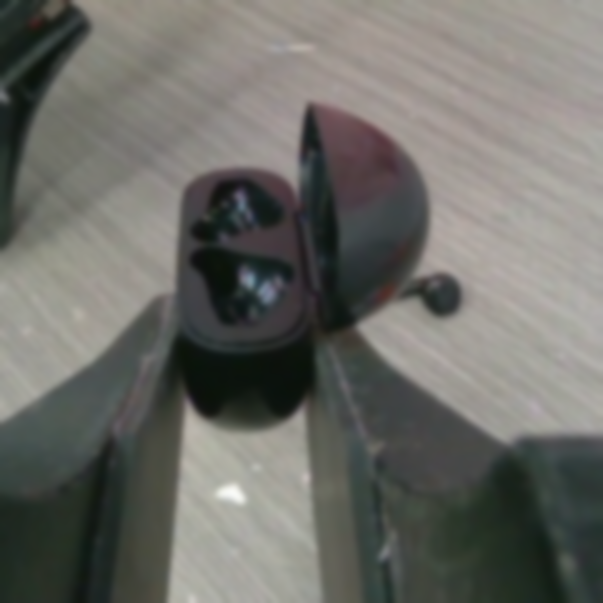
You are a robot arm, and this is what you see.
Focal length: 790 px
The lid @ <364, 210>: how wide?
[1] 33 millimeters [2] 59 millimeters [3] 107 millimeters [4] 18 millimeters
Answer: [4]
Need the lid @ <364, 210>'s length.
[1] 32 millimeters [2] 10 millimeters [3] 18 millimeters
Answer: [1]
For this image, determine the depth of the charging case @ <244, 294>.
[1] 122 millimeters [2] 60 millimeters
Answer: [1]
